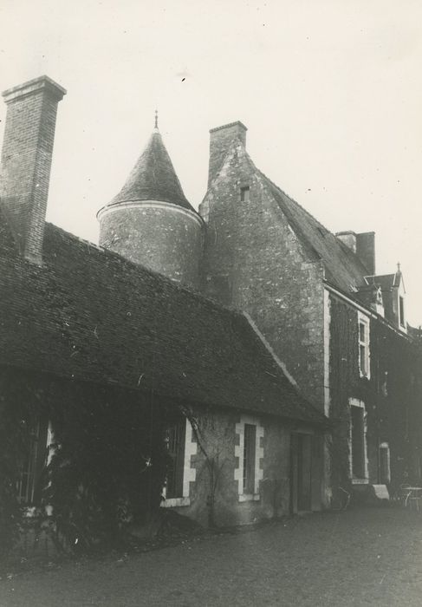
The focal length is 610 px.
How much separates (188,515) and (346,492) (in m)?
6.82

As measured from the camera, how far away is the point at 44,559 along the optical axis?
866cm

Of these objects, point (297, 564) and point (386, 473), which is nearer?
point (297, 564)

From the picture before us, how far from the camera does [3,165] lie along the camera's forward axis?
1237 cm

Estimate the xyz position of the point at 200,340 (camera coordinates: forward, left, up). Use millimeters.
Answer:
(14445, 247, -876)

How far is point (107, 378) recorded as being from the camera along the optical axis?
991cm

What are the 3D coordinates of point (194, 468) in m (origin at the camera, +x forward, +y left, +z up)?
(12.09, 0.33, -3.28)

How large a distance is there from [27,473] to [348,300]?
40.2 ft

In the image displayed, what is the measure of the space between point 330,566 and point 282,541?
234 cm

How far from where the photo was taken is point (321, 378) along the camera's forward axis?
1670cm

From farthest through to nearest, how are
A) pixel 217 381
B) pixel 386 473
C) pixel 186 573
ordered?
pixel 386 473 > pixel 217 381 > pixel 186 573

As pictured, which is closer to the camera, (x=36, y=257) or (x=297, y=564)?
(x=297, y=564)

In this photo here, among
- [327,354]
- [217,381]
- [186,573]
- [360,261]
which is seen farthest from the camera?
[360,261]

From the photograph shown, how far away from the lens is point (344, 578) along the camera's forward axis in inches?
314

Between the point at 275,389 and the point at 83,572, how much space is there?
27.7ft

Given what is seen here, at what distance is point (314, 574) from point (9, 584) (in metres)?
3.92

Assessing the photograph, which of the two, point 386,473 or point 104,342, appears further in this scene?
point 386,473

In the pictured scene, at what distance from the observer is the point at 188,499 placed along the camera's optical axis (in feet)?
38.8

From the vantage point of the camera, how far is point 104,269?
13.3 m

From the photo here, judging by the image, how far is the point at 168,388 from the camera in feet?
36.7

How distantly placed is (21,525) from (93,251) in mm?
6559

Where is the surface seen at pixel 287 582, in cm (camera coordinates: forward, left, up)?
(768, -96, -352)

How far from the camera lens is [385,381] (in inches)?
834
